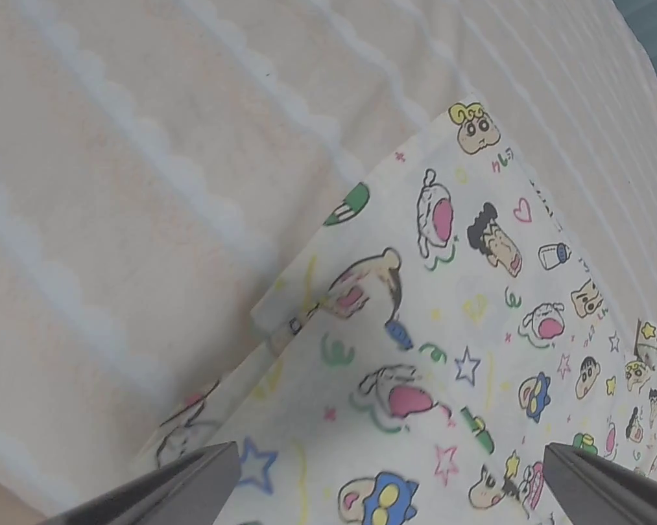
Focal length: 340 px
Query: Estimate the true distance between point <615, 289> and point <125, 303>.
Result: It's about 0.46 meters.
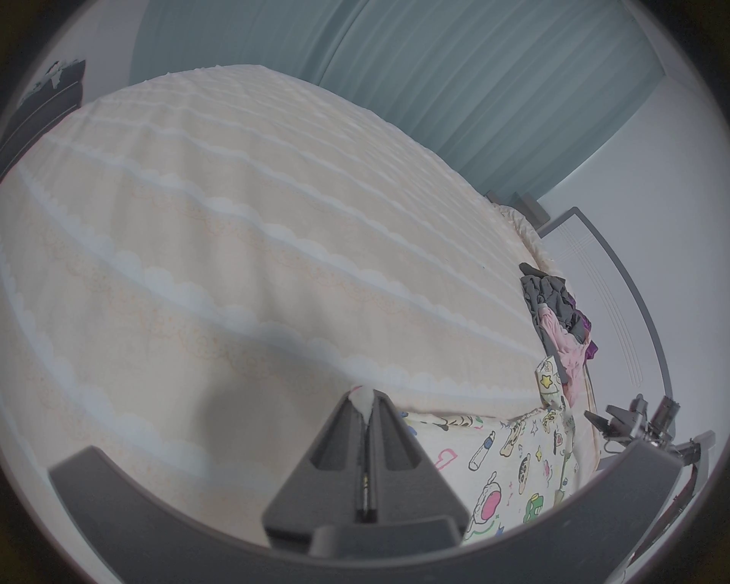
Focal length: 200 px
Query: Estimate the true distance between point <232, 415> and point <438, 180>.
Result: It's about 0.66 meters.
